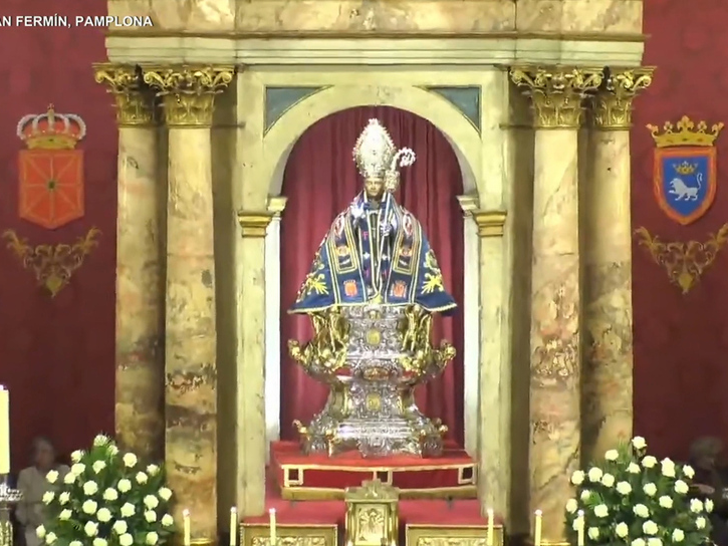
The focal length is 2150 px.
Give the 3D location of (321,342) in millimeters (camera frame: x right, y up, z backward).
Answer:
(-275, -455, -14049)

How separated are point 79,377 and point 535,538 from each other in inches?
169

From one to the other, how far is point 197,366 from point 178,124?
149cm

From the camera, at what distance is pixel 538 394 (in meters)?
13.4

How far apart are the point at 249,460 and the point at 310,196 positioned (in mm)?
2019

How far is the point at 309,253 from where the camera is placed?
14.6m

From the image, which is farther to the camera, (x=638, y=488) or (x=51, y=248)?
(x=51, y=248)

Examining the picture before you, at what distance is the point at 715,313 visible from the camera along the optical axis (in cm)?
1586

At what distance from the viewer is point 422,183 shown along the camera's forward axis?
14693 mm

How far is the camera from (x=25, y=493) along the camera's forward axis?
48.6 ft

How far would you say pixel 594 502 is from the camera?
13.1m

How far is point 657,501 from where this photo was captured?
43.0 feet

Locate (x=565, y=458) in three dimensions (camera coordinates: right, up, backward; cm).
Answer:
(125, -115, -1335)

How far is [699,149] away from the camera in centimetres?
1573

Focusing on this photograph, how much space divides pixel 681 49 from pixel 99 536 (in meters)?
5.69

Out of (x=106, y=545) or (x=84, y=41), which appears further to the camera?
(x=84, y=41)

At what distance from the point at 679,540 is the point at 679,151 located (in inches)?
146

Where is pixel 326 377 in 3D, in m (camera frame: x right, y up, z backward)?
(-0.24, -0.68, -14.03)

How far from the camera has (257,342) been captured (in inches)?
534

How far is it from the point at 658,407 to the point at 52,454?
444cm
